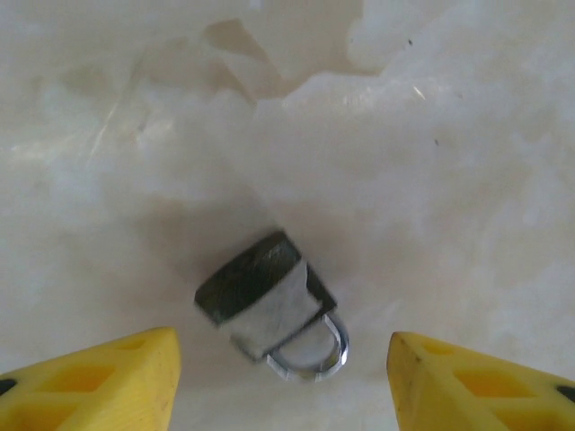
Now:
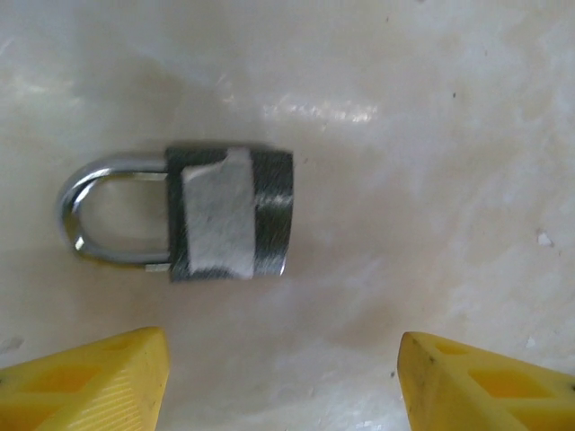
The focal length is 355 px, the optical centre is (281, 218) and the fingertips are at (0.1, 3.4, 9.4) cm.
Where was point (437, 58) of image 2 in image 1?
[408, 116]
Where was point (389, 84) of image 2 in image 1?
[365, 153]
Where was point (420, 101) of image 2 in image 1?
[402, 157]
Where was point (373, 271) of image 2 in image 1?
[394, 312]
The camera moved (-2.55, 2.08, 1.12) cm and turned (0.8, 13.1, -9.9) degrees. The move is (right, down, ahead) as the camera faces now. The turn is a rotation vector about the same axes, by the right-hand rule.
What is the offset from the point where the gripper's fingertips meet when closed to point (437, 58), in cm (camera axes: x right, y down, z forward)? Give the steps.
Match in image 1: (408, 116)
Lens distortion: small
Corrected for the turn = (408, 116) rotated by (-0.8, -13.1, 9.9) degrees = (336, 142)
Parallax in x = 336 − 437 = -101 px
Pixels from centre = 336 − 281 = 55 px
Depth = (focal length × move right − pixels from centre × move ahead) / parallax = (355 × (-2.55) − 55 × 1.12) / (-101) = (-905.25 − 61.6) / (-101) = -966.85 / (-101) = 9.6 cm
Right of the camera = (x − centre x) × depth / focal length = (437 − 281) × 9.6 / 355 = 4.2 cm
Down from the camera = (y − centre y) × depth / focal length = (58 − 218) × 9.6 / 355 = -4.3 cm
From the fingertips = (right, down, depth) − fingertips = (4.2, -4.3, 9.6) − (0.1, 3.4, 9.4) = (4.1, -7.7, 0.2) cm
Between the fingers? no
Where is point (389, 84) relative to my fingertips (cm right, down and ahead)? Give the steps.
Match in image 1: (365, 153)
Lens distortion: small
Corrected for the turn = (365, 153) rotated by (-0.8, -13.1, 9.9) degrees = (292, 168)
Parallax in x = 292 − 389 = -97 px
Pixels from centre = 292 − 281 = 11 px
Depth = (focal length × move right − pixels from centre × move ahead) / parallax = (355 × (-2.55) − 11 × 1.12) / (-97) = (-905.25 − 12.32) / (-97) = -917.57 / (-97) = 9.5 cm
Right of the camera = (x − centre x) × depth / focal length = (389 − 281) × 9.5 / 355 = 2.9 cm
Down from the camera = (y − centre y) × depth / focal length = (84 − 218) × 9.5 / 355 = -3.6 cm
From the fingertips = (right, down, depth) − fingertips = (2.9, -3.6, 9.5) − (0.1, 3.4, 9.4) = (2.8, -7.0, 0.1) cm
Between the fingers? no
